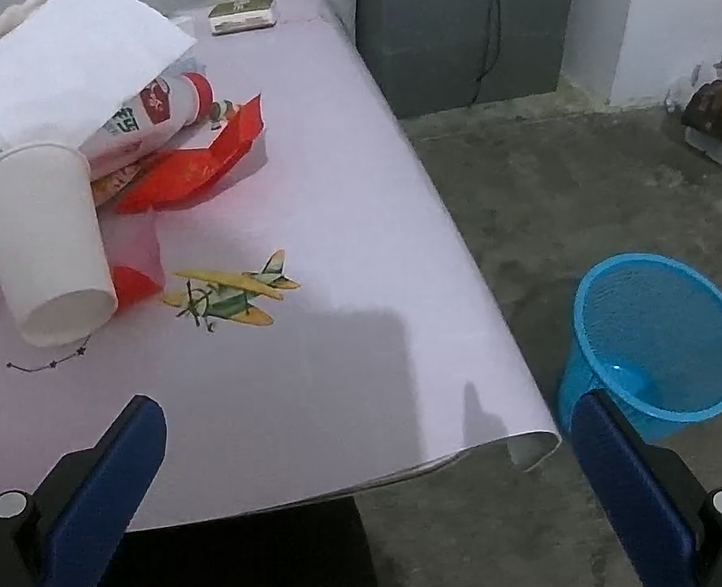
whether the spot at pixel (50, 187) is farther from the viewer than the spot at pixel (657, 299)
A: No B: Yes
A
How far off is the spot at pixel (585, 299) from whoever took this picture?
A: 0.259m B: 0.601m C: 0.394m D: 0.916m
B
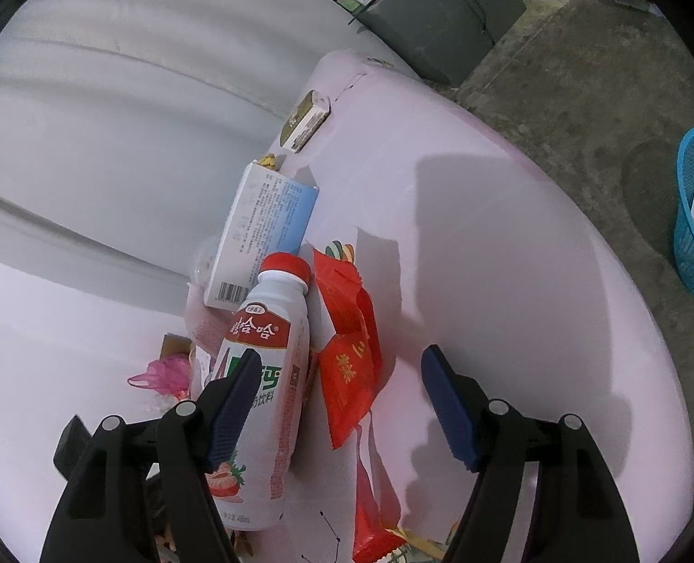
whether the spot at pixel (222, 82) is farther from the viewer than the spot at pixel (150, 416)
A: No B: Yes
A
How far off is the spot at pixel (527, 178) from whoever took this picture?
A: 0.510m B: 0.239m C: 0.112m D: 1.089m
C
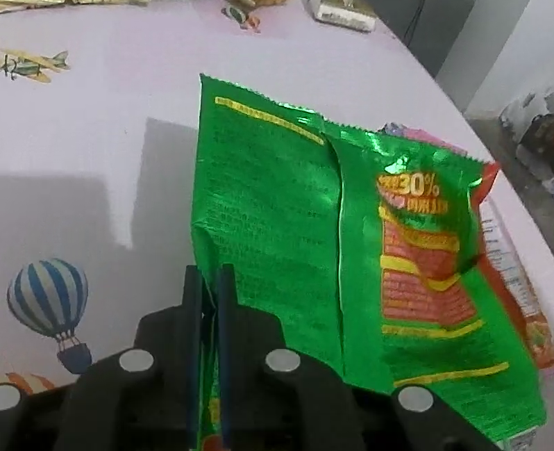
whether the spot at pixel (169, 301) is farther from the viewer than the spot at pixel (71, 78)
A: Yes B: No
B
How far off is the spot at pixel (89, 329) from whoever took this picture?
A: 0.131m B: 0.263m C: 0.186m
C
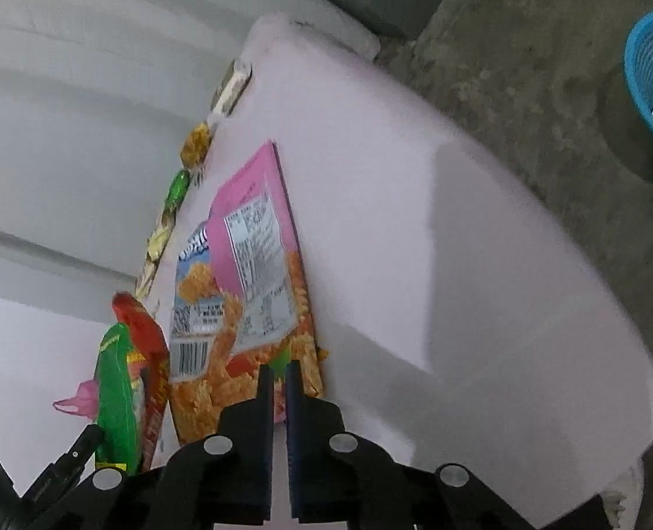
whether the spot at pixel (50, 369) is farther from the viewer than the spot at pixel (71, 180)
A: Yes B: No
A
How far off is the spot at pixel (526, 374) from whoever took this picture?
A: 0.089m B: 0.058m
A
